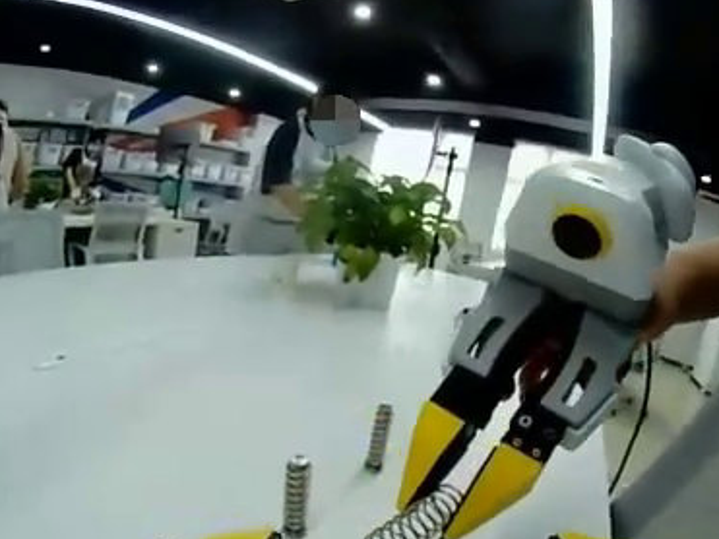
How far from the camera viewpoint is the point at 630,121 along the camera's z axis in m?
3.669

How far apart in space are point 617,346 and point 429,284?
1378 millimetres

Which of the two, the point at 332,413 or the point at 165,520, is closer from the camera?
the point at 165,520

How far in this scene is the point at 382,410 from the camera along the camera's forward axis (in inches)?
11.82

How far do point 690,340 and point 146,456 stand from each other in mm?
5625

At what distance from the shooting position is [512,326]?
0.182 meters

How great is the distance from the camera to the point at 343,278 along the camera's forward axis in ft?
2.887

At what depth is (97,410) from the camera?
31.1 cm

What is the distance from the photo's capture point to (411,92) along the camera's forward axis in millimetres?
5009

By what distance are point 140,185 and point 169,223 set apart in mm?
2161

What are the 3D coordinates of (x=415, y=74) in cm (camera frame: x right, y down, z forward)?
(58.0, -238.2, 454.4)

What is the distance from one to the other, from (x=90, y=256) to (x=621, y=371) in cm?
313.0

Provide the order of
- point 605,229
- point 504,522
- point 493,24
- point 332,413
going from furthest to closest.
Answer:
point 493,24 → point 332,413 → point 504,522 → point 605,229

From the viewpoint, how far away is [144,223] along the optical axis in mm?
2786

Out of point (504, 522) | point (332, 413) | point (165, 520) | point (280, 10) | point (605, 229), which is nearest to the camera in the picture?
point (605, 229)

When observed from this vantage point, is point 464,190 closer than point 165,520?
No

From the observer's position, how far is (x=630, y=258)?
0.144m

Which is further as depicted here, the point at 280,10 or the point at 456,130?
the point at 456,130

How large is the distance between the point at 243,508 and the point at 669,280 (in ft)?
1.013

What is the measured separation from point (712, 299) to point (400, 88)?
5323 millimetres

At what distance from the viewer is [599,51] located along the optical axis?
2246mm

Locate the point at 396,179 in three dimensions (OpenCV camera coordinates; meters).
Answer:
(0.079, -0.209, 0.930)

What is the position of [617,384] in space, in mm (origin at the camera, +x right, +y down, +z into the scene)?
(112, 47, 148)
